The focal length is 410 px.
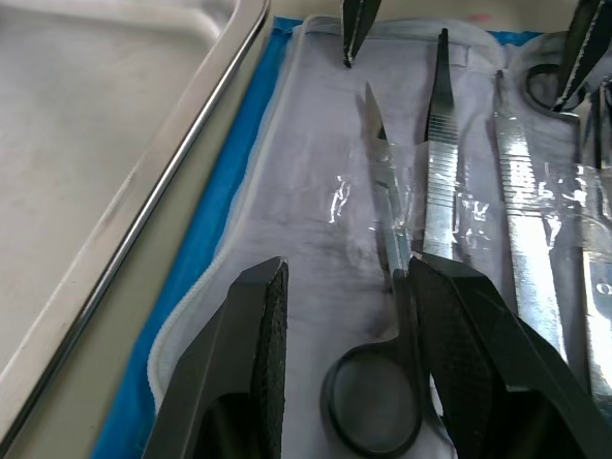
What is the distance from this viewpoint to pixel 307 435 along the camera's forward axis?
97 mm

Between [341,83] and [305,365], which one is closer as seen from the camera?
[305,365]

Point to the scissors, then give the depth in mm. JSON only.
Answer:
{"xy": [402, 306], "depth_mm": 106}

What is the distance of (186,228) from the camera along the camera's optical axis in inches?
5.28

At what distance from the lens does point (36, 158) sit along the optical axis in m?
0.165

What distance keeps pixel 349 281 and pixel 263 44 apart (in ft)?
0.359

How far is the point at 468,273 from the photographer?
79mm

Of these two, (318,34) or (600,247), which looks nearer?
(600,247)

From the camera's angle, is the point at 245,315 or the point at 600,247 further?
the point at 600,247

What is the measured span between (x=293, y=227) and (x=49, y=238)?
0.089m

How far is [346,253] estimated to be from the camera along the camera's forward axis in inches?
4.65

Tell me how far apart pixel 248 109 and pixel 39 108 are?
0.339 ft

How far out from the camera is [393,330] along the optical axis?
0.104 metres

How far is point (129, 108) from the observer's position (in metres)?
0.171

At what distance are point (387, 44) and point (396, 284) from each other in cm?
10.4

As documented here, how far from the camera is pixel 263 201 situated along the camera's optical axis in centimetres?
13.2

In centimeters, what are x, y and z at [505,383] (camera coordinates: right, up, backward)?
(2.8, -2.1, -5.6)

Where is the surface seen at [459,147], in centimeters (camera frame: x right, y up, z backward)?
(5.1, 2.7, -13.3)
